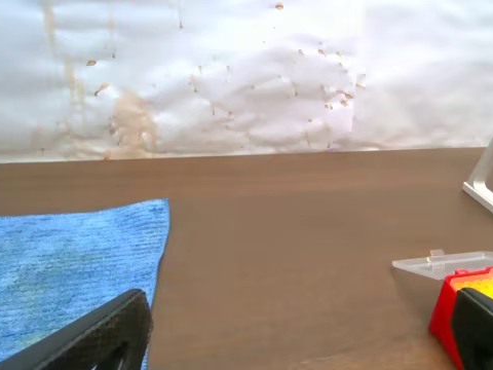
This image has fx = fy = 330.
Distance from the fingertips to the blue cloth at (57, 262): 35 cm.
